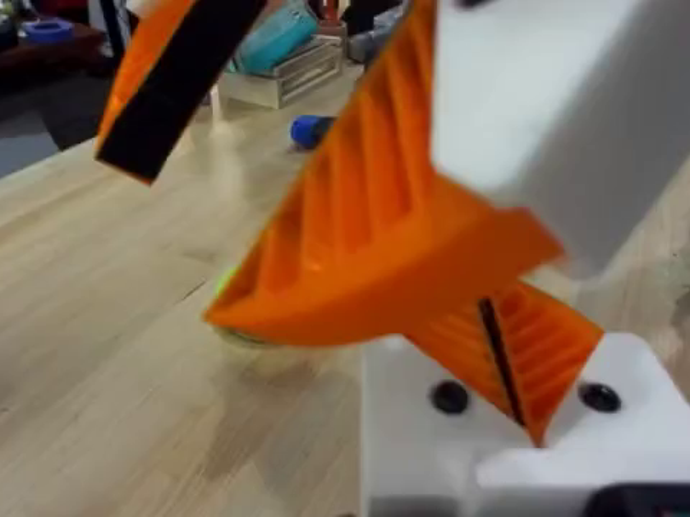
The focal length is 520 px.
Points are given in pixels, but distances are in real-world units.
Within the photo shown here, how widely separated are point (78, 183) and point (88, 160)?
2.21 inches

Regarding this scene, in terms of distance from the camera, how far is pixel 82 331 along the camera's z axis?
1.325 feet

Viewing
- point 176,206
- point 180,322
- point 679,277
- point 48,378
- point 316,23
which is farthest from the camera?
point 316,23

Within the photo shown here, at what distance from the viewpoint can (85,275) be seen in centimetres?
45.8

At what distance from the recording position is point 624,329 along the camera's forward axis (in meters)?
0.411

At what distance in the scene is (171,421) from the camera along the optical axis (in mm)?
339

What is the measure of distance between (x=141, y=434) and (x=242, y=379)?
0.071m

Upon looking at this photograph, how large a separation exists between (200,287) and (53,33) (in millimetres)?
1263

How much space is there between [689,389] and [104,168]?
0.610 metres

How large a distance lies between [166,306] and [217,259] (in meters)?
0.070

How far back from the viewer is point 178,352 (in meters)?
0.387

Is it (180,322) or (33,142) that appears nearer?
(180,322)

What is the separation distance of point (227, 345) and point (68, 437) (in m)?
0.116

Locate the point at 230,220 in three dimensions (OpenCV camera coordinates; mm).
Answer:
(-115, -38, 529)

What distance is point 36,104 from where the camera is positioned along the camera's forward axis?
9.650 feet

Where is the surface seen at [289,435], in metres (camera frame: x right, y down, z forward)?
(-0.035, 0.113, 0.331)

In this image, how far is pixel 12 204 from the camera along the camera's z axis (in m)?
0.548

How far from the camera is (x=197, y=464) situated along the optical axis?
31.5cm

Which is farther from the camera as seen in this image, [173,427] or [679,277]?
[679,277]

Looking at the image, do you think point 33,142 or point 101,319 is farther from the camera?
point 33,142

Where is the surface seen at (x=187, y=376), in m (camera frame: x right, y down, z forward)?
(-0.110, 0.083, 0.368)

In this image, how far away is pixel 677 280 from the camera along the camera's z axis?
0.462 meters

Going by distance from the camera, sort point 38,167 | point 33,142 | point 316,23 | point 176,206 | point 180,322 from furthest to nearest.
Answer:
point 33,142, point 316,23, point 38,167, point 176,206, point 180,322
